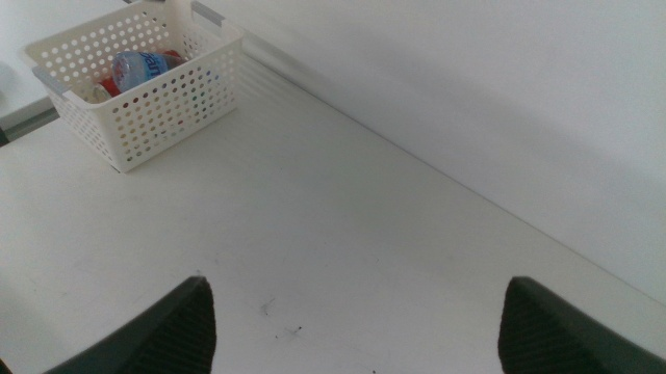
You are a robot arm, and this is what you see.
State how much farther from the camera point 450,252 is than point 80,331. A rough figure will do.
14 cm
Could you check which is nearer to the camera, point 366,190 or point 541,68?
point 541,68
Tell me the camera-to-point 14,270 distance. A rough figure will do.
59 cm
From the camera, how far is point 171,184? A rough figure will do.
70 cm
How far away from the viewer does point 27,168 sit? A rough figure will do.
69 cm
